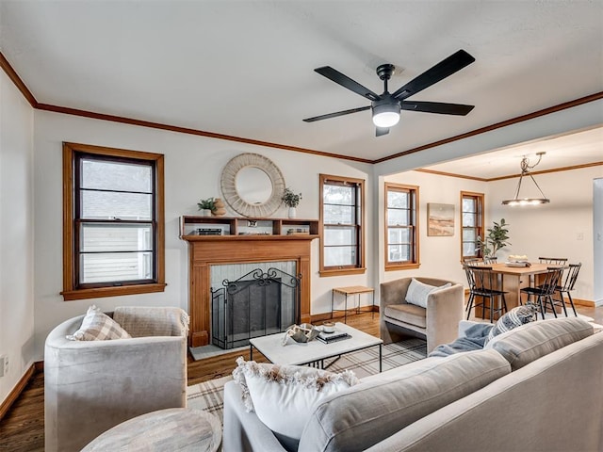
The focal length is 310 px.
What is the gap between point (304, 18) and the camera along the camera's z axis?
1.82 m

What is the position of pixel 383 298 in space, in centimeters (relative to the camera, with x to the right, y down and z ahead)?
(98, 87, 365)

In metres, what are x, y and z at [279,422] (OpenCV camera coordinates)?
(-0.08, 0.69, 1.08)

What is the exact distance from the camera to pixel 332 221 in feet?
16.3

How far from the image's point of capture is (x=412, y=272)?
18.7 ft

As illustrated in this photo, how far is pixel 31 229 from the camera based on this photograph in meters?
2.93

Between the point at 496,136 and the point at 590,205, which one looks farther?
the point at 590,205

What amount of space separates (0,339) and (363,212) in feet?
14.7

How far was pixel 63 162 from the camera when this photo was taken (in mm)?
3109

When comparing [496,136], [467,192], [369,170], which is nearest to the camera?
[496,136]

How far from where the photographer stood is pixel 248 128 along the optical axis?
370cm

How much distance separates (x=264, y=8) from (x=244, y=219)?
2.56 metres

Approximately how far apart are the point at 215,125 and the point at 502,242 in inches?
250

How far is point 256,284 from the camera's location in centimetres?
401

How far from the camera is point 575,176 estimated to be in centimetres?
569

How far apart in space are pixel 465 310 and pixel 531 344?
4.18 metres

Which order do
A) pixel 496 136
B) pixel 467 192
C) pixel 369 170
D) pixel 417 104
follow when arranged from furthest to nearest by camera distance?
1. pixel 467 192
2. pixel 369 170
3. pixel 496 136
4. pixel 417 104

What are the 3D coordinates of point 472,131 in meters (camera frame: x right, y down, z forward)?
(2.11, -1.17, 3.79)

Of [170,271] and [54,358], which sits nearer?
[54,358]

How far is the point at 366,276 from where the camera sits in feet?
17.0

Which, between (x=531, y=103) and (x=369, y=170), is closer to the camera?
(x=531, y=103)

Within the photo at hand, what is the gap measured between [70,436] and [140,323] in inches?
33.9

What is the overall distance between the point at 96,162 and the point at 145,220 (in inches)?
31.3
